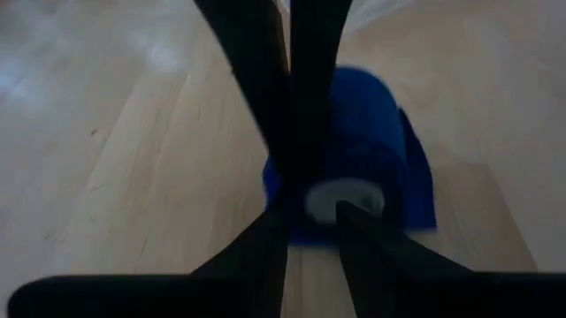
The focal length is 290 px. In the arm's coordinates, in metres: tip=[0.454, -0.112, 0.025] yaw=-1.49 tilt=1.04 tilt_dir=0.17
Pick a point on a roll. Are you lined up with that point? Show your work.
Roll: pixel (371, 140)
Going straight down, the gripper lands at: (311, 211)
Error right in the picture ~ 0.021 m
Error up in the picture ~ 0.005 m
Picture right, in the arm's axes = (cos(yaw), sin(yaw)) = (cos(-1.49), sin(-1.49)) = (0.081, -0.997)
Picture up, in the arm's axes = (-sin(yaw), cos(yaw)) = (0.997, 0.081)
Move = error right * picture right + error up * picture up = 0.021 * (0.081, -0.997) + 0.005 * (0.997, 0.081) = (0.007, -0.021) m
New position = tip + move = (0.454, -0.112) + (0.007, -0.021) = (0.461, -0.133) m
Length of the move = sqrt(0.007**2 + (-0.021)**2) = 0.022 m
Lined up (within 0.02 m)? 0.022 >= 0.02, so no
